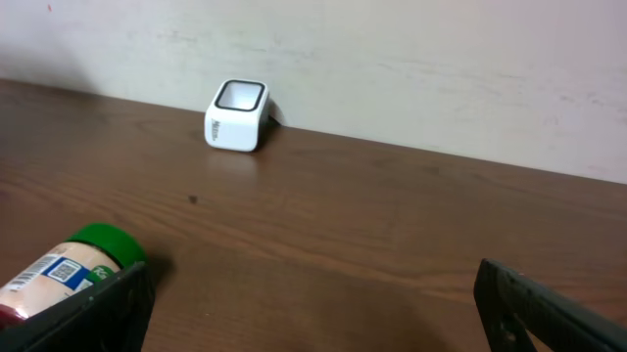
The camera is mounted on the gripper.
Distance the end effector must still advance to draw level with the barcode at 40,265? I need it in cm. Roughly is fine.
10 centimeters

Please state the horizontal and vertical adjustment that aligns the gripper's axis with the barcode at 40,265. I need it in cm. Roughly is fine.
left 18 centimeters, down 7 centimeters

